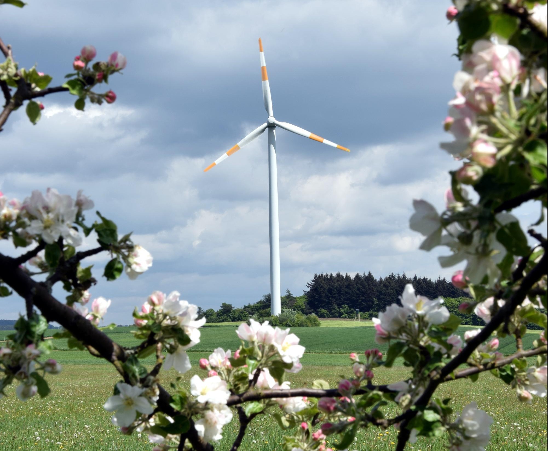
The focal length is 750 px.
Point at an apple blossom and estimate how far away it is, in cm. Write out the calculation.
Position in the image: (52, 216)
Edge pixels: (31, 196), (79, 244)
Size in the image = sqrt((79 - 31)**2 + (244 - 196)**2) = 68 px
Actual size ~ 6.1 cm
Depth = focal length * actual size / size in the image = 750 * 6.1 / 68 = 67.3 cm
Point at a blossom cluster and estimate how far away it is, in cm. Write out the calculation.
Position in the image: (94, 75)
Edge pixels: (75, 105), (115, 51)
Size in the image = sqrt((115 - 75)**2 + (105 - 51)**2) = 67 px
Actual size ~ 6.3 cm
Depth = focal length * actual size / size in the image = 750 * 6.3 / 67 = 70.5 cm
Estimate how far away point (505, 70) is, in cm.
63.3
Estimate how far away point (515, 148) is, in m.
0.63
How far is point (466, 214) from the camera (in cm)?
63.4
